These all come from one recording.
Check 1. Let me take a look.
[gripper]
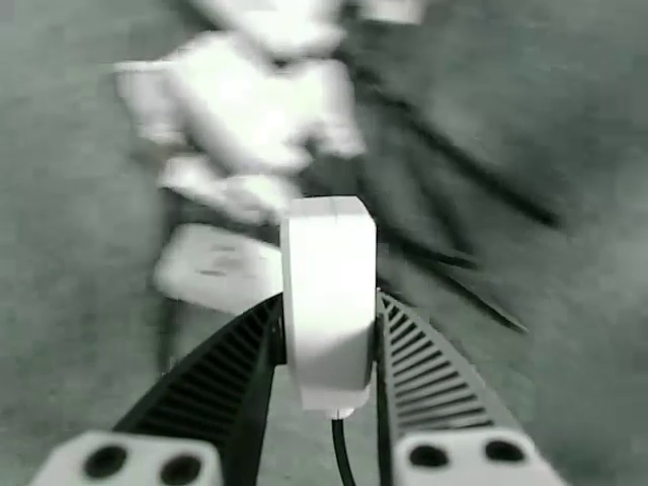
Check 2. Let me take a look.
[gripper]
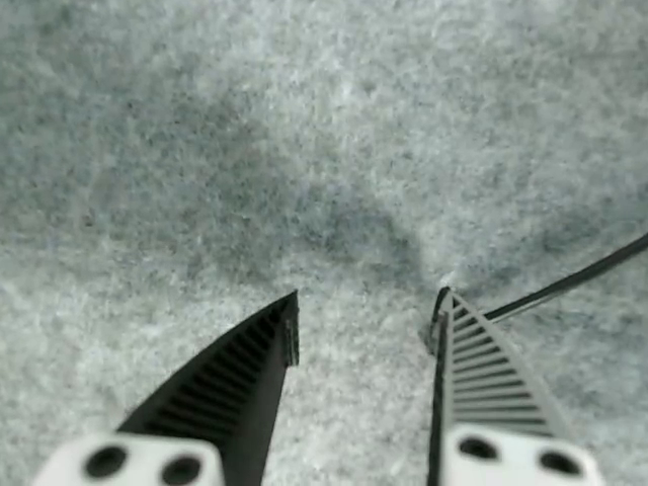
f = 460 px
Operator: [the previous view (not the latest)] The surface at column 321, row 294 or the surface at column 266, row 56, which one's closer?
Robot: The surface at column 321, row 294.
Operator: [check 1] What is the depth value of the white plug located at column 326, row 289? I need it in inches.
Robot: 4.4 inches.
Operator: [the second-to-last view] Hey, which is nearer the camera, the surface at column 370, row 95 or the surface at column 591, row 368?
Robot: The surface at column 370, row 95.
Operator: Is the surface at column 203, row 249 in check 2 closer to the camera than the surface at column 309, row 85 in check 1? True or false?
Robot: True.
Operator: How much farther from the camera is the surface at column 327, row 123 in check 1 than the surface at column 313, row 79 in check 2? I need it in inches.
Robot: 2.3 inches.
